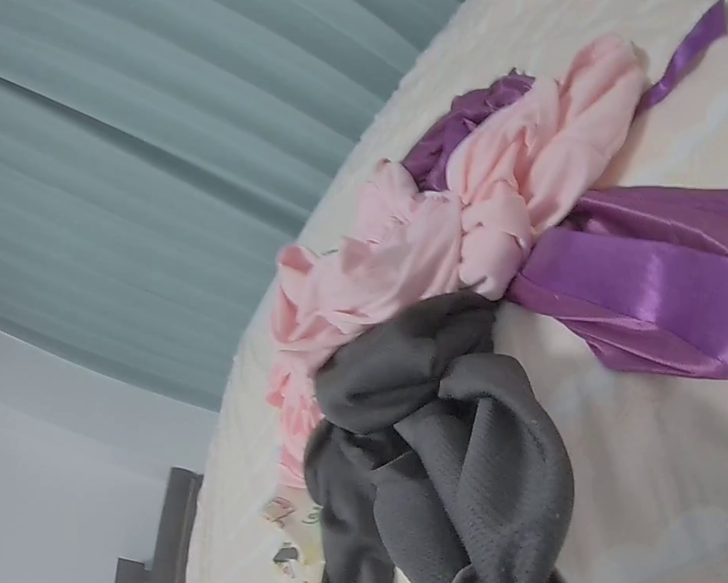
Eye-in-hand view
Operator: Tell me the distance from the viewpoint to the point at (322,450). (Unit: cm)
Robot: 27.5 centimetres
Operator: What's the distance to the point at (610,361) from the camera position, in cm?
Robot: 13.7 centimetres
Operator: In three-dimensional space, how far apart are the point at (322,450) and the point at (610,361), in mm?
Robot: 207 millimetres
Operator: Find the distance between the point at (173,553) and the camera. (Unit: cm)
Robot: 215.1 centimetres
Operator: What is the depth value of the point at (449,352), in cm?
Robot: 17.3 centimetres
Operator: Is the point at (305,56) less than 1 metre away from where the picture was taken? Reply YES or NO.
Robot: NO
